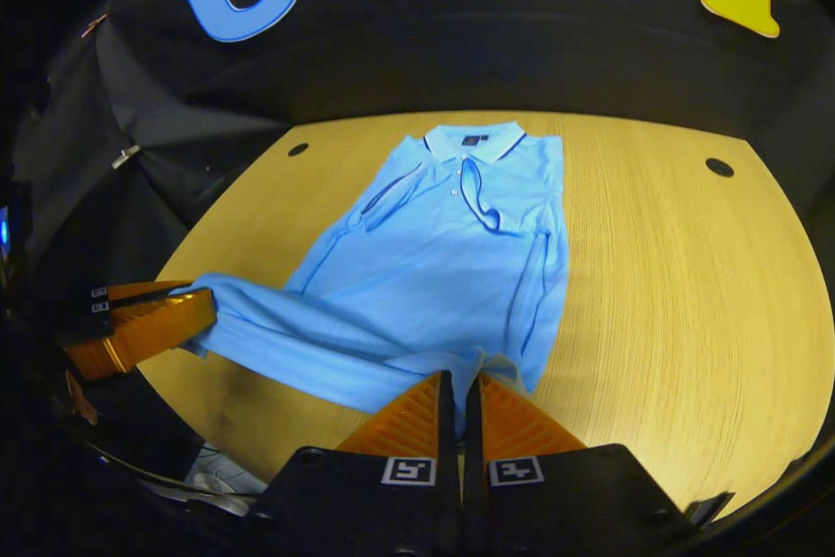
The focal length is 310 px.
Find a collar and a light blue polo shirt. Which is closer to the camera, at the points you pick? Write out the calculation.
Collar: at (504, 134), depth ≈ 52.3 cm
Light blue polo shirt: at (427, 287), depth ≈ 32.4 cm
Depths: 32.4 < 52.3
Closer: light blue polo shirt
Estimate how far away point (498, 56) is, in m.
0.450
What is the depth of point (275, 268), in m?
0.381
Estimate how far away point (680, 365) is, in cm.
21.5
